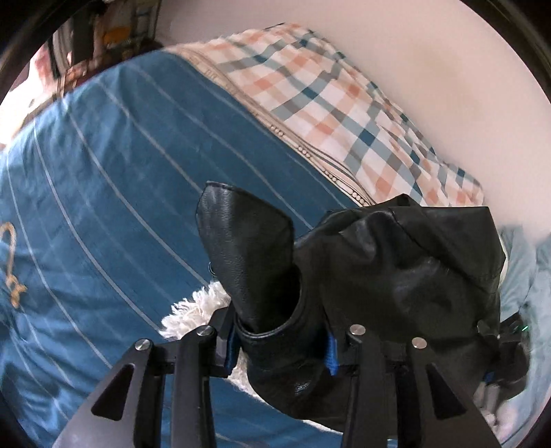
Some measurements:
Pixel (351, 313) sits 130 millimetres from the camera.
Pixel (388, 239) sits 147 millimetres from the camera.
Pixel (269, 165) sits 245 millimetres from the camera.
